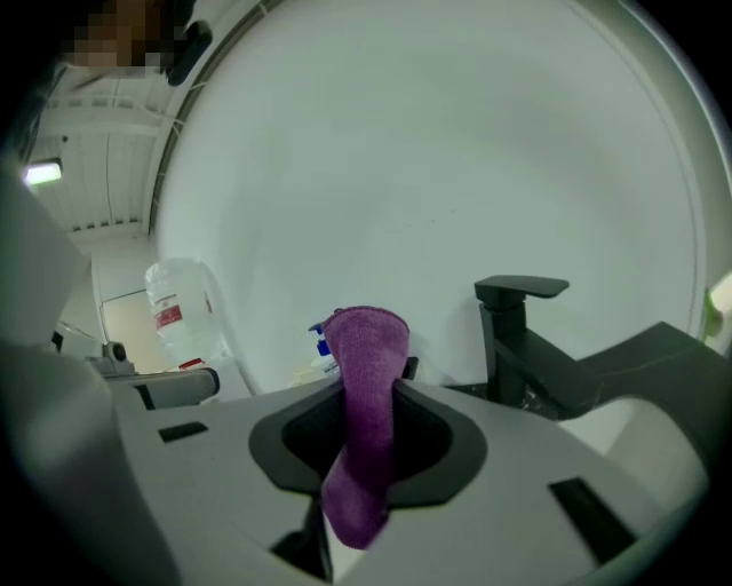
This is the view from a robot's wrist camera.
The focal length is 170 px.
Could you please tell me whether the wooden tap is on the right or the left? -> It's on the right, but it's black, not wooden.
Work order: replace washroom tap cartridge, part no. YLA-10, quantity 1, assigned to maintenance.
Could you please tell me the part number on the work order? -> YLA-10
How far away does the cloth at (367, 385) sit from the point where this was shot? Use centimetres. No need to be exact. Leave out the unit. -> 8
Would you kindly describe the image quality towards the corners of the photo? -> The corners are dark and the view is curved, as with a fisheye lens.
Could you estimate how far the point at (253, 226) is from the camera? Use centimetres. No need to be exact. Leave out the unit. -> 39
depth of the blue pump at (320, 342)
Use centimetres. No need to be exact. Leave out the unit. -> 30
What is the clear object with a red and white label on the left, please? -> A large plastic bottle or jug
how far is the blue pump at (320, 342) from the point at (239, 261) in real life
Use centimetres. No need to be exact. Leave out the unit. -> 38
